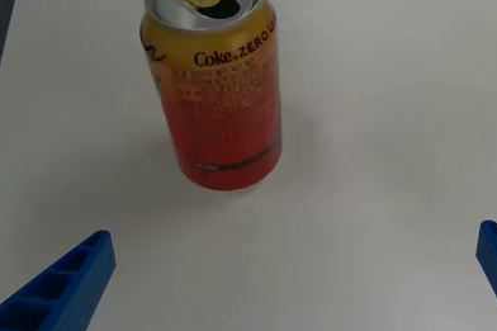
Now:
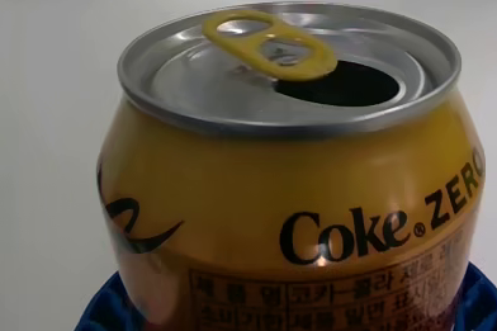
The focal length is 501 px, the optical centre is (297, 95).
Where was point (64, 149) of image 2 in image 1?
[113, 8]
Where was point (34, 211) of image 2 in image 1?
[98, 41]
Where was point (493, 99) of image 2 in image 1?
out of view
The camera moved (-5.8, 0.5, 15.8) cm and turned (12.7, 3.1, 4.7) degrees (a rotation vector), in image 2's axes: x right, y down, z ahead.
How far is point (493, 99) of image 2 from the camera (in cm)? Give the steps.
Match in image 1: out of view, so can't triangulate
Depth by eye ≈ 29.5 cm
